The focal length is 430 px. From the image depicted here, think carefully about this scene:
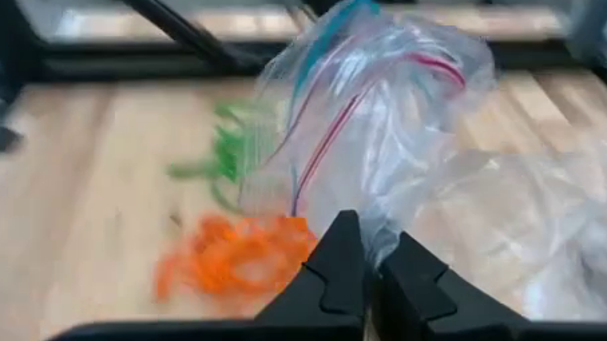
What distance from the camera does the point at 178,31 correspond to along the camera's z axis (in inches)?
19.21

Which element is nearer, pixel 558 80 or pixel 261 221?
pixel 261 221

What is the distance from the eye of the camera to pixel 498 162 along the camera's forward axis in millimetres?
443

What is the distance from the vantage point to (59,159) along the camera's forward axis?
0.427 m

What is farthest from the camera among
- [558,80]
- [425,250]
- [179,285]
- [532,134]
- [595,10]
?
[595,10]

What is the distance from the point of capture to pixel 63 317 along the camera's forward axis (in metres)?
0.317

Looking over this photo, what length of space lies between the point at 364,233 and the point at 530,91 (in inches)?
21.21

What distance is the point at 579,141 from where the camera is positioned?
1.540ft

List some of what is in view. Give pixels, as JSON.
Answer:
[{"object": "bag", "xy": [369, 107]}]

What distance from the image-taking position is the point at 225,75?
52.5cm

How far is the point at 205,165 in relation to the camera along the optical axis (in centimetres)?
42.6

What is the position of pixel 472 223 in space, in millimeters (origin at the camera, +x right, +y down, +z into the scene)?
(152, 48, 382)

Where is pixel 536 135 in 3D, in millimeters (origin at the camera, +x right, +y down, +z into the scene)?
(265, -39, 475)

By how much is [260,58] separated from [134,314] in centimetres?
32.3

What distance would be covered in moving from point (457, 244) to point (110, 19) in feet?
1.834

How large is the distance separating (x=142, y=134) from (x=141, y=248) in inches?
5.68

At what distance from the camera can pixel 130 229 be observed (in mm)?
372

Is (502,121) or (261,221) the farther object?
(502,121)
